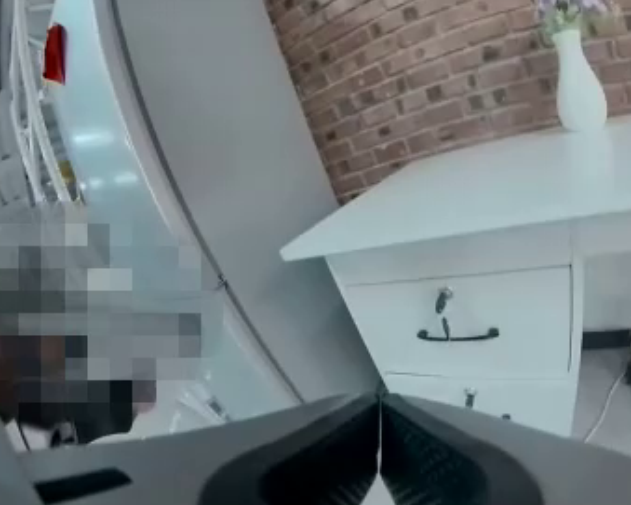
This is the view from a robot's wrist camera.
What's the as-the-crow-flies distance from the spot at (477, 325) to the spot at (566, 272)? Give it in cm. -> 13 cm
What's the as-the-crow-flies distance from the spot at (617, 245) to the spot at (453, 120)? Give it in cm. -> 61 cm
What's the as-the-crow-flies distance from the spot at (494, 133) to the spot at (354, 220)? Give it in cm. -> 56 cm
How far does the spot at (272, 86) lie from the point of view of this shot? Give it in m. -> 0.78 m
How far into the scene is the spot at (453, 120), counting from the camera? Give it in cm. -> 67 cm
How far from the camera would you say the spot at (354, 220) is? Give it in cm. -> 38 cm
